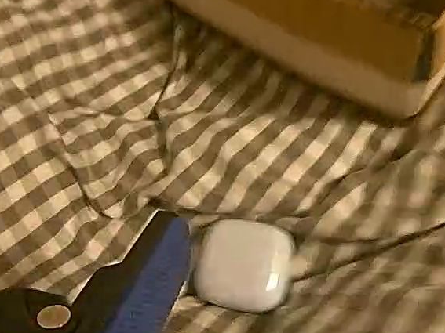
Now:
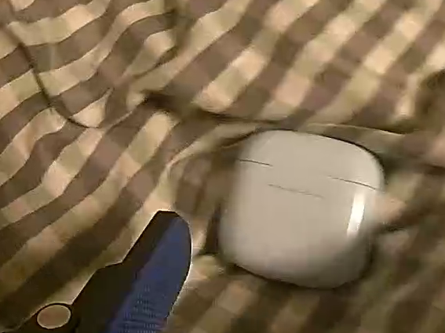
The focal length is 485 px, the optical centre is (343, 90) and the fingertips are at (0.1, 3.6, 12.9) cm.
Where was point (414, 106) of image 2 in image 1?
[313, 202]
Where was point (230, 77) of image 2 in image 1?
[199, 187]
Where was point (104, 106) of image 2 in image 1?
[123, 206]
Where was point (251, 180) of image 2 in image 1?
[212, 250]
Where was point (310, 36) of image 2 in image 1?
[247, 161]
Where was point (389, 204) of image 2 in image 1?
[299, 262]
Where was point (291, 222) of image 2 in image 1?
[237, 274]
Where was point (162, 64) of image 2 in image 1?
[157, 180]
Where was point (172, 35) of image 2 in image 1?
[163, 162]
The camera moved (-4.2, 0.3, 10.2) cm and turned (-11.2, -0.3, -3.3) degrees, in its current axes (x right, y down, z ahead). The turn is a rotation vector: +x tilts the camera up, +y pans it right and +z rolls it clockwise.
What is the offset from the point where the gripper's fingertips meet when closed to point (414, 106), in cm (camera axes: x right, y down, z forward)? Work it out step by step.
Same point in image 1: (313, 202)
Lens distortion: small
Without the rotation = (313, 202) rotated by (11.2, 0.3, 3.3) degrees = (313, 104)
Disparity in x = 313 - 414 = -101 px
Pixels from centre = 313 - 343 = -30 px
Depth = (focal length · move right - pixels from centre · move ahead) / disparity = (485 · (-4.2) - (-30) · 10.2) / (-101) = (-2037 - (-306)) / (-101) = -1731 / (-101) = 17.1 cm
Right of the camera = (x - centre x) · depth / focal length = (414 - 343) · 17.1 / 485 = 2.5 cm
Down from the camera = (y - centre y) · depth / focal length = (106 - 90) · 17.1 / 485 = 0.6 cm
Offset = (right, down, depth) - fingertips = (2.5, 0.6, 17.1) - (0.1, 3.6, 12.9) = (2.4, -3.0, 4.2) cm
Would the fingertips close on that exact spot? no
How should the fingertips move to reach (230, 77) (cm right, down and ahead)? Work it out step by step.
Same point in image 1: (199, 187)
Lens distortion: too large to triangulate
Estimated depth ≈ 15.5 cm
Right of the camera = (x - centre x) · depth / focal length = (230 - 343) · 15.5 / 485 = -3.6 cm
Down from the camera = (y - centre y) · depth / focal length = (77 - 90) · 15.5 / 485 = -0.4 cm
Offset = (right, down, depth) - fingertips = (-3.6, -0.4, 15.5) - (0.1, 3.6, 12.9) = (-3.7, -4.0, 2.6) cm
Would the fingertips close on that exact spot? no
